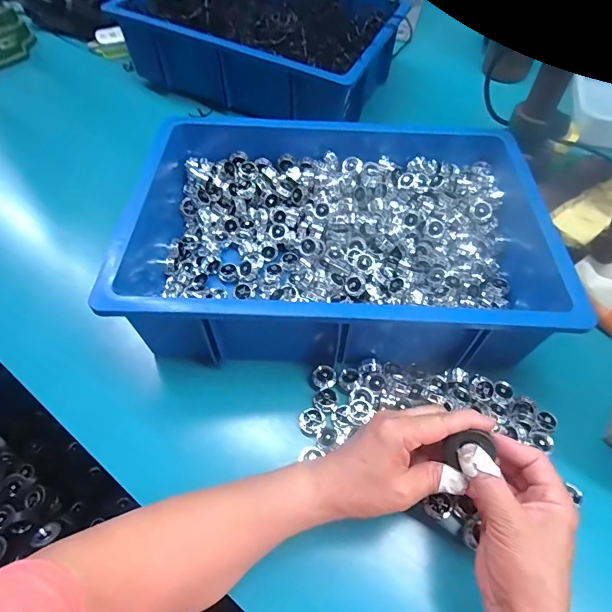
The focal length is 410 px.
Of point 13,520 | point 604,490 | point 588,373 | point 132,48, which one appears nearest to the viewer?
point 604,490

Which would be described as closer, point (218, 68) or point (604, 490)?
point (604, 490)

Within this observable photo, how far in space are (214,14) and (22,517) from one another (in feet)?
2.754

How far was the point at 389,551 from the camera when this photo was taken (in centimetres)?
37.9

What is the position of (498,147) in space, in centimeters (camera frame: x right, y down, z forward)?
(25.9, -21.1, 55.5)

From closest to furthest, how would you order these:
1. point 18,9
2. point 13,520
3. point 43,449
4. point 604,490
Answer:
point 604,490 → point 13,520 → point 43,449 → point 18,9

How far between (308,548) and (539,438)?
246 mm

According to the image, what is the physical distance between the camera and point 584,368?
0.473m

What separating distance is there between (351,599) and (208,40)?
81.5 cm

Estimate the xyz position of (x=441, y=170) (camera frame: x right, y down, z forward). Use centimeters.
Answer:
(18.4, -18.1, 56.1)

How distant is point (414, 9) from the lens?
1.075 meters

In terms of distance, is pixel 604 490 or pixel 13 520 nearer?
pixel 604 490

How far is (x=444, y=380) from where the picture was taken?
419mm

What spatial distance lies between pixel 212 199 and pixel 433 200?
29.2cm

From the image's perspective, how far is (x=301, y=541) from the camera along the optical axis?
14.32 inches

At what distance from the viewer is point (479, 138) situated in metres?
0.557

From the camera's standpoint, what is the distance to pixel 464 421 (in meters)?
0.300

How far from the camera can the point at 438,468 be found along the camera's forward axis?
30.7 centimetres

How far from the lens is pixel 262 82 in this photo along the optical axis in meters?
0.703

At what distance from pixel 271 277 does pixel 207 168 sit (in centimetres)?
18.3

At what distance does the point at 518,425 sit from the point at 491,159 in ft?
1.190

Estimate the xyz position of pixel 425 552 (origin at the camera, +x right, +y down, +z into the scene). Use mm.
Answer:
(117, 240, 379)

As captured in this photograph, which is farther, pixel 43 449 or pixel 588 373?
pixel 43 449
